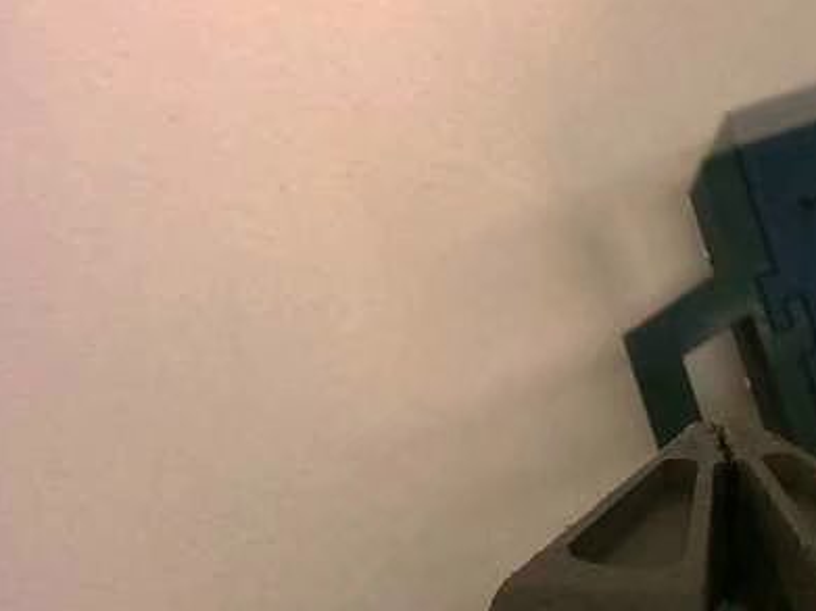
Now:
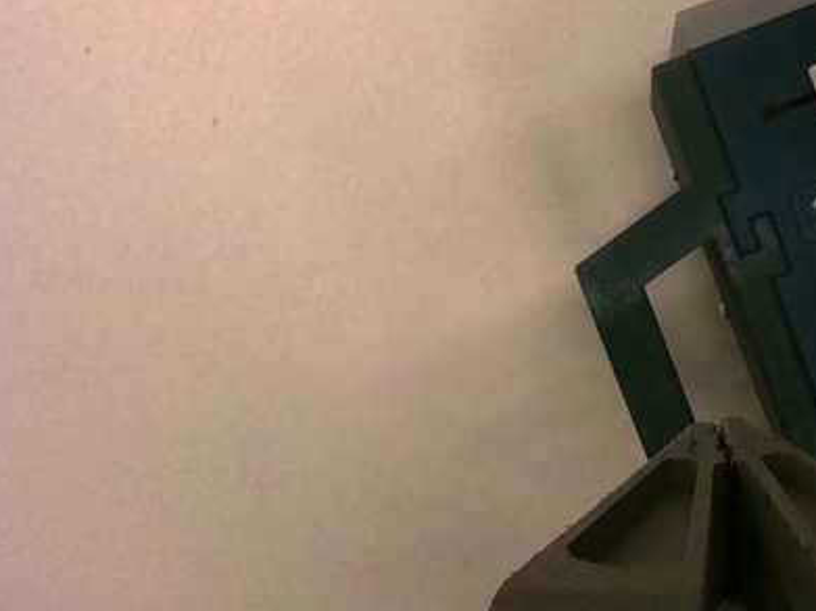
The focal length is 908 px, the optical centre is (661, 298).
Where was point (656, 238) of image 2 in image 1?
[697, 313]
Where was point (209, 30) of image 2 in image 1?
[285, 104]
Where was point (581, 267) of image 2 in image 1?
[628, 335]
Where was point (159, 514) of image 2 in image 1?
[195, 557]
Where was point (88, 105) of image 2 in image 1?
[166, 167]
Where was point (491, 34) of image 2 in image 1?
[543, 121]
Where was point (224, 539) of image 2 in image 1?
[256, 585]
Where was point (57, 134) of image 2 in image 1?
[134, 192]
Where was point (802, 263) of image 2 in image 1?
out of view
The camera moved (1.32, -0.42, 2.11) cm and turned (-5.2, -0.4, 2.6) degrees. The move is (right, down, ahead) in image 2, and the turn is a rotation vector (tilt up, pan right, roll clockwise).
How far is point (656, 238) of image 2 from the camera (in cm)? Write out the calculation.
Match in image 1: (697, 313)
Lens distortion: small
Corrected for the turn = (697, 313) rotated by (5.2, 0.4, -2.6) degrees = (702, 229)
Disparity in x = 702 − 656 = 46 px
Pixels from centre = 702 − 661 = 41 px
Depth = (focal length × move right − pixels from centre × move ahead) ÷ disparity = (908 × 1.32 − 41 × 2.11) ÷ 46 = (1198.56 − 86.51) ÷ 46 = 1112.05 ÷ 46 = 24.2 cm
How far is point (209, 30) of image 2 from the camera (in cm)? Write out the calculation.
Match in image 1: (285, 104)
Lens distortion: small
Corrected for the turn = (285, 104) rotated by (5.2, 0.4, -2.6) degrees = (273, 34)
Disparity in x = 273 − 209 = 64 px
Pixels from centre = 273 − 661 = -388 px
Depth = (focal length × move right − pixels from centre × move ahead) ÷ disparity = (908 × 1.32 − (-388) × 2.11) ÷ 64 = (1198.56 − (-818.68)) ÷ 64 = 2017.24 ÷ 64 = 31.5 cm
